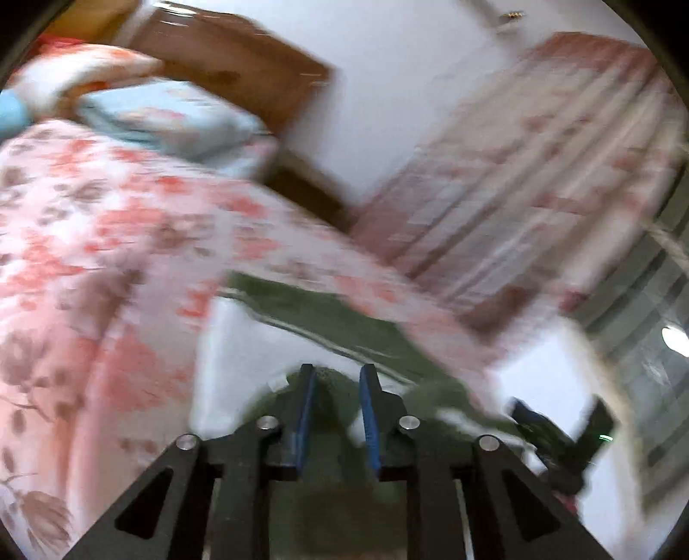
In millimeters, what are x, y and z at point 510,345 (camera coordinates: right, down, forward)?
(523, 136, 679)

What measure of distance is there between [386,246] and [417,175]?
488 mm

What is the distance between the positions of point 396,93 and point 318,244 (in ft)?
5.064

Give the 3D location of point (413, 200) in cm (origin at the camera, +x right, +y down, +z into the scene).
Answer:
(37.7, -50.7, 124.4)

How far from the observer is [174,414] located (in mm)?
158

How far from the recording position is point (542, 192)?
0.617m

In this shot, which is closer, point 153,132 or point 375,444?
point 375,444

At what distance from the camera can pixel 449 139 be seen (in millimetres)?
1198

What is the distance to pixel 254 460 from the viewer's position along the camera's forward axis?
62 millimetres

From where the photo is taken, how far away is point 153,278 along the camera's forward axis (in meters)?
0.208

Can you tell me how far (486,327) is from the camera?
786 millimetres

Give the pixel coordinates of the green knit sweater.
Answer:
(345, 328)

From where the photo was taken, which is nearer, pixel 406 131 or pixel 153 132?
pixel 153 132

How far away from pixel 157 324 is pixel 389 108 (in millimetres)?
1795

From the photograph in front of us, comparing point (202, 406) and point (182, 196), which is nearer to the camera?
point (202, 406)

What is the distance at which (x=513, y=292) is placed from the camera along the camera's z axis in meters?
0.742

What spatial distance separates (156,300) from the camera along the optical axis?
20.0 centimetres

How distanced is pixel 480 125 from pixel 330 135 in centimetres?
94.8
